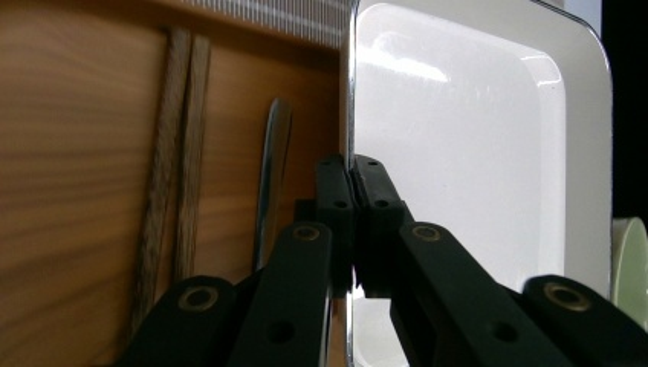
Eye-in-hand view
- the plate seen at (466, 153) depth value (m): 0.152
- the spot at pixel (436, 35) or the spot at pixel (162, 268) in front: spot at pixel (162, 268)
- front-most of the spot at pixel (465, 38), the spot at pixel (101, 51): spot at pixel (101, 51)
- depth at the spot at pixel (457, 57) (m): 0.147
- the spot at pixel (181, 87) depth (from camera) (m): 0.104
- the plate seen at (466, 153) / the spot at pixel (436, 35) distance (m): 0.054
